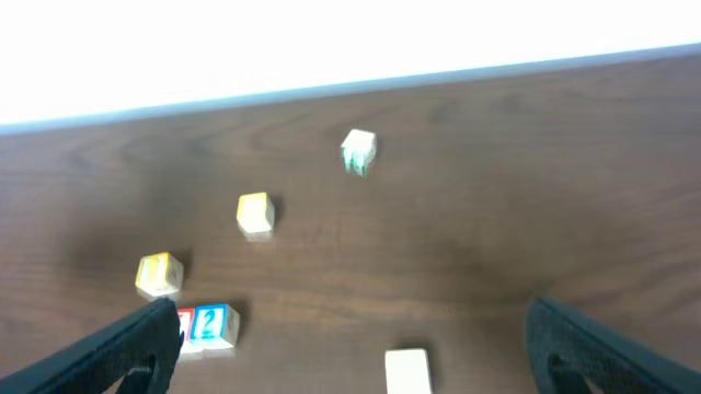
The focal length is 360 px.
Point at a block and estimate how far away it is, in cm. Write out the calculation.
Position in the image: (358, 147)
Edges: (352, 170), (363, 130)
Span in pixels = √((363 - 352)² + (170 - 130)²) = 41 px
True span ≈ 4.9 cm
Distance from the camera = focal length · true span / span in pixels = 360 · 4.9 / 41 = 43.0 cm
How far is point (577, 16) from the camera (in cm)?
45.2
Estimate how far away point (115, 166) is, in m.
0.49
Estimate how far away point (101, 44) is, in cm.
52.7
